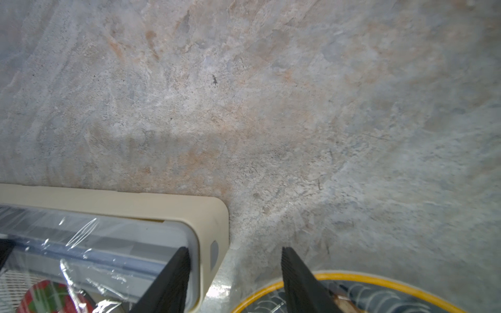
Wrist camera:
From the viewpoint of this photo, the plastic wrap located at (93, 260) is 11.3 cm away.
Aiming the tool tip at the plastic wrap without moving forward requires 9.5 cm to the left and 1.8 cm down.
